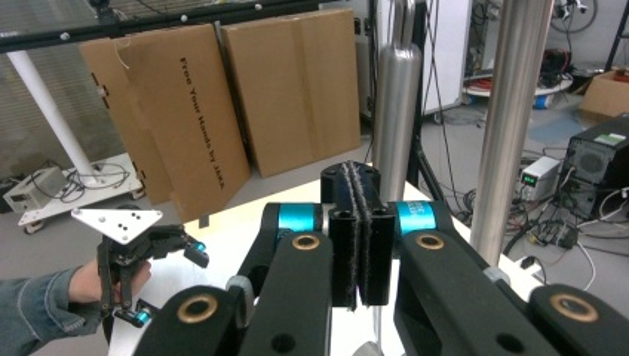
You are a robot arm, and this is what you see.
Query: depth of pixel (229, 48)
Tell me briefly.
Result: 1.66 m from the camera.
Query: From where this photo was taken, how far away is pixel (393, 215)? Tell me briefly.
Result: 0.08 m, roughly.
Query: What depth does the camera see pixel (462, 198) at? Tell me briefly.
Result: The camera is 1.66 m from pixel (462, 198).
